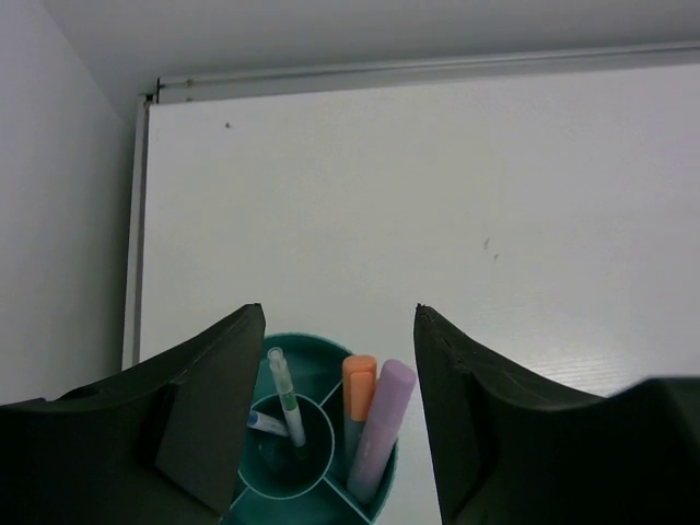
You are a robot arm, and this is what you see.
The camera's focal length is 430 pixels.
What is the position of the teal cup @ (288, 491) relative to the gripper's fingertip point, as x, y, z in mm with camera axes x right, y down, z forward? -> -35, 127, 121
